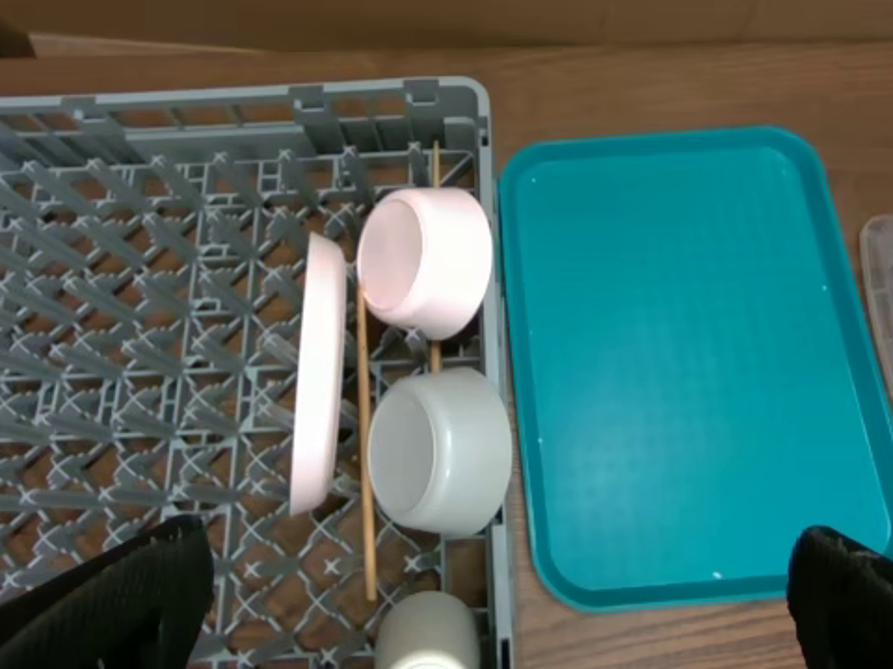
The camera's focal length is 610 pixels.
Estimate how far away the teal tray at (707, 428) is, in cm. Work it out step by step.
Real span ≈ 41.2 cm
Edges: (682, 134), (733, 599)
Apparent span = √((733 - 682)² + (599 - 134)²) = 468 px
Distance = focal length × real span / apparent span = 610 × 41.2 / 468 = 53.7 cm
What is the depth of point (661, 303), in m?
0.537
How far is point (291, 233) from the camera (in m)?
0.523
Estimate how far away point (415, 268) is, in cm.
41.3
